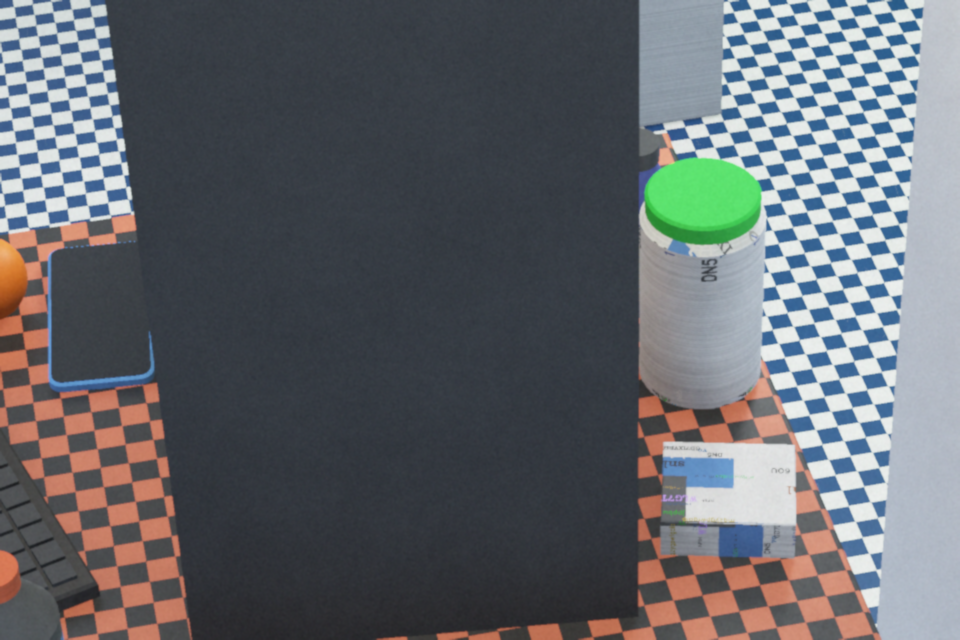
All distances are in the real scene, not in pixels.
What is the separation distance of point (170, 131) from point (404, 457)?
0.266m

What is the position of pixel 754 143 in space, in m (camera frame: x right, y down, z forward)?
(0.307, -0.197, 3.433)

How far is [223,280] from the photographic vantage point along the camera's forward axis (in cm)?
164.4

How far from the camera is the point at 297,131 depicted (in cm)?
158.4

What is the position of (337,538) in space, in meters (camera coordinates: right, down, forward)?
(-0.083, 0.127, 1.777)

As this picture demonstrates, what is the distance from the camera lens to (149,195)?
1.602 meters

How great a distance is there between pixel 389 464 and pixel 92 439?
0.306m

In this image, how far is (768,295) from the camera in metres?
3.235

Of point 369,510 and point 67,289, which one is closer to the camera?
point 369,510

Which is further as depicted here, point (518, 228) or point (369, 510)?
point (369, 510)

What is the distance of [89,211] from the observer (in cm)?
337.9

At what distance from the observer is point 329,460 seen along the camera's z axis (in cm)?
173.6

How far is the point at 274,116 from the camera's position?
157.6 centimetres

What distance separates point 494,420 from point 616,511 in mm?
105

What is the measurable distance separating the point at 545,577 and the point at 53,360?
0.403 metres

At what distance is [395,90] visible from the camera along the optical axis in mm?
1572

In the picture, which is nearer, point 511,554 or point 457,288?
point 457,288
